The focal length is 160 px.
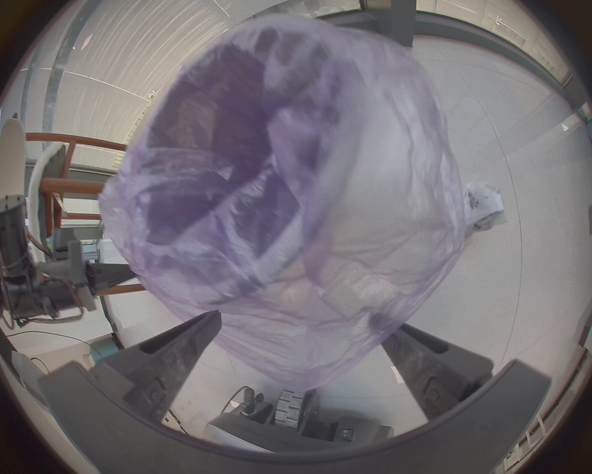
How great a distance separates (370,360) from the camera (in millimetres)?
265
